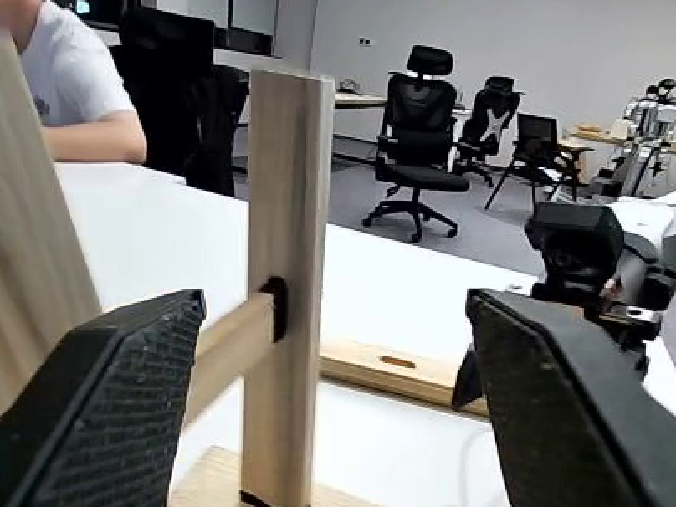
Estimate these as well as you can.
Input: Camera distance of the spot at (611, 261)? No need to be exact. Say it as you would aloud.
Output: Twenty-six centimetres
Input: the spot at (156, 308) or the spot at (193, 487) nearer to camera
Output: The spot at (156, 308)
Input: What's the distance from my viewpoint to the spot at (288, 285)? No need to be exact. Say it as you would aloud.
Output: Twenty-three centimetres
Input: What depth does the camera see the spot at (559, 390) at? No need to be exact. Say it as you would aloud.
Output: Six centimetres
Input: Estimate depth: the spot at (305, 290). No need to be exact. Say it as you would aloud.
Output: Twenty-three centimetres
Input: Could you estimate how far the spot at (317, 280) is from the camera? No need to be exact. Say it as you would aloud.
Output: Twenty-four centimetres
